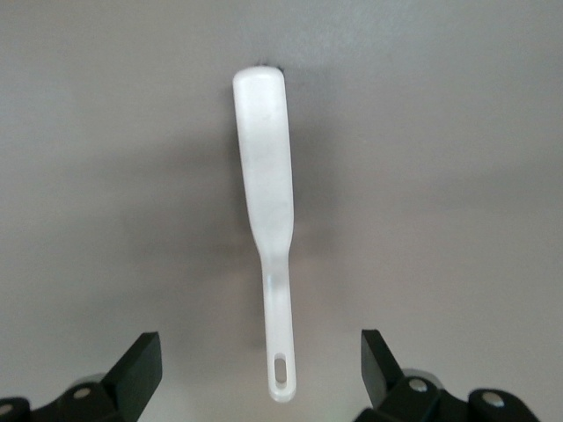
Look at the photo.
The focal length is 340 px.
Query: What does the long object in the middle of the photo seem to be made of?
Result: It seems to be made of smooth plastic.
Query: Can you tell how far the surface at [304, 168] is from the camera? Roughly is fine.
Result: 316 millimeters.
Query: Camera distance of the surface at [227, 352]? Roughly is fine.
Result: 393 millimeters.
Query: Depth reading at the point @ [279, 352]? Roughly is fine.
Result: 295 millimeters.
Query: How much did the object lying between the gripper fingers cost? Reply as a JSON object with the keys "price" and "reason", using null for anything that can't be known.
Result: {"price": null, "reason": "The photo shows no price, so the cost can't be told from it."}
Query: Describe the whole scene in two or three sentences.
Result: A long white tool with a wide, rounded upper part and a narrow lower end with a slot in it lies on a plain greyish surface. Soft shadows fall around it. Two black gripper fingers reach in from the lower left and lower right corners.
